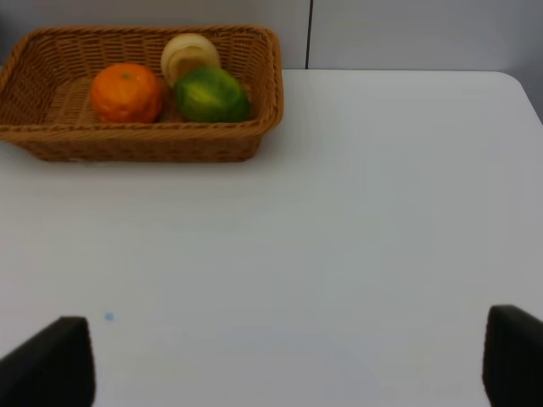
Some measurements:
- I need the actual distance from the spot at pixel (x=494, y=86) to the spot at pixel (x=484, y=164), not the on-screen one.
(A) 8 cm (B) 4 cm (C) 2 cm (D) 15 cm
- (D) 15 cm
- What's the as-the-crow-flies distance from the spot at pixel (x=168, y=307) to the spot at pixel (x=287, y=332)?
(A) 5 cm (B) 10 cm
- (B) 10 cm
- Camera-wise, the spot at pixel (x=464, y=170) or the spot at pixel (x=449, y=304), which is closer?
(A) the spot at pixel (x=449, y=304) (B) the spot at pixel (x=464, y=170)
- (A) the spot at pixel (x=449, y=304)
- Estimate the distance from the camera to the spot at pixel (x=168, y=307).
(A) 78 cm (B) 43 cm
- (B) 43 cm
- Distance from the spot at pixel (x=464, y=170) to the spot at pixel (x=385, y=326)?
(A) 45 cm (B) 21 cm (C) 93 cm (D) 10 cm
- (B) 21 cm
- how far away is the spot at pixel (x=484, y=164) from the camera in this shot
(A) 20 cm (B) 55 cm (C) 33 cm
- (B) 55 cm
- Give me the range from the camera to the spot at pixel (x=385, y=326).
(A) 219 cm (B) 42 cm (C) 72 cm (D) 126 cm
- (B) 42 cm
- Can you see whether the spot at pixel (x=494, y=86) or the spot at pixel (x=287, y=332) is farther from the camera?
(A) the spot at pixel (x=494, y=86) (B) the spot at pixel (x=287, y=332)
- (A) the spot at pixel (x=494, y=86)
